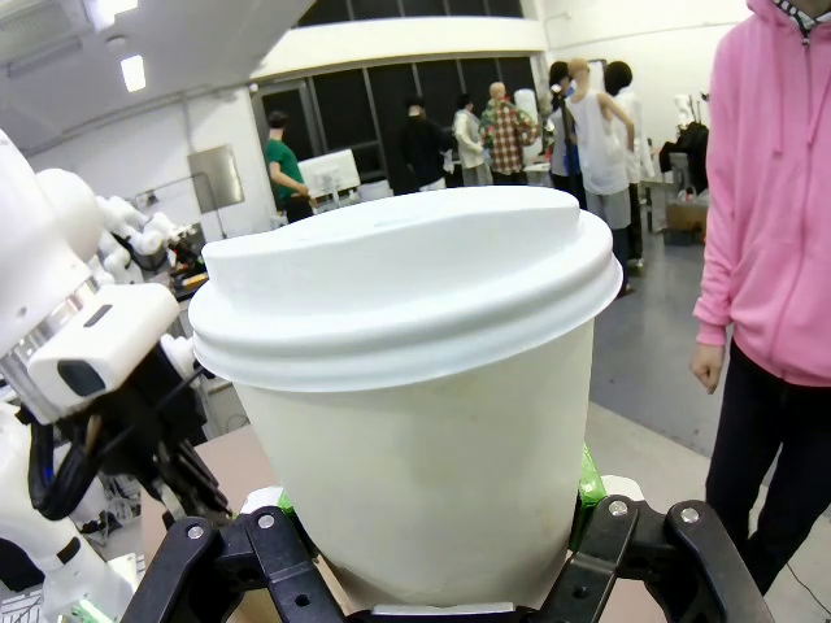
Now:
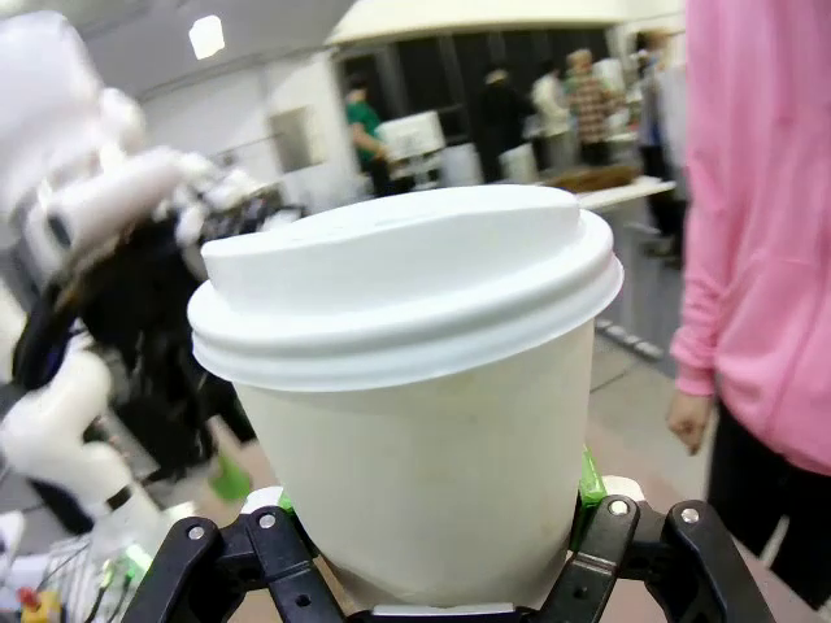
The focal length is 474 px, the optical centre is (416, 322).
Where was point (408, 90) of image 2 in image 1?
[324, 127]
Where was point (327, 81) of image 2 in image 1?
[248, 118]
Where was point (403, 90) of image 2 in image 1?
[319, 127]
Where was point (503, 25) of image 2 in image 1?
[424, 56]
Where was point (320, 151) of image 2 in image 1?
[240, 189]
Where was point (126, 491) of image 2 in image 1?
[74, 543]
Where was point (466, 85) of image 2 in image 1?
[381, 121]
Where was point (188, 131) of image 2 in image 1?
[110, 171]
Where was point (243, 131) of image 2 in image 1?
[165, 171]
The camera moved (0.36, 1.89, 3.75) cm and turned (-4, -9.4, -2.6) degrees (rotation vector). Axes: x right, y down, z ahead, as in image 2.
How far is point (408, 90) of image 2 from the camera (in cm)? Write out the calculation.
Match in image 1: (324, 127)
Lens distortion: too large to triangulate
Estimated depth ≈ 572.3 cm
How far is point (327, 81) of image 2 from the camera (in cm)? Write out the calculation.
Match in image 1: (248, 118)
Lens distortion: too large to triangulate
Estimated depth ≈ 554.2 cm
